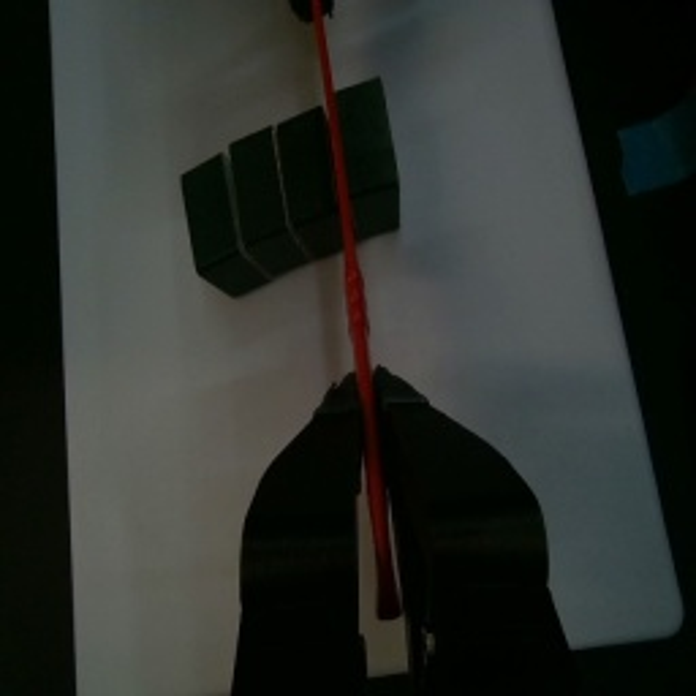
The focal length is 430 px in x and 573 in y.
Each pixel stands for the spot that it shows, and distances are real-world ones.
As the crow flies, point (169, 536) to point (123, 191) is 13.7 centimeters.
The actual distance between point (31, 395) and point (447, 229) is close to 22.5 centimeters.
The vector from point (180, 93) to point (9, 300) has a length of 12.8 centimeters.
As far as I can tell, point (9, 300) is 23.3 centimeters from the camera.
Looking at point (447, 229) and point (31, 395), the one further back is point (31, 395).
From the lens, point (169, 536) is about 20.4 centimeters away.
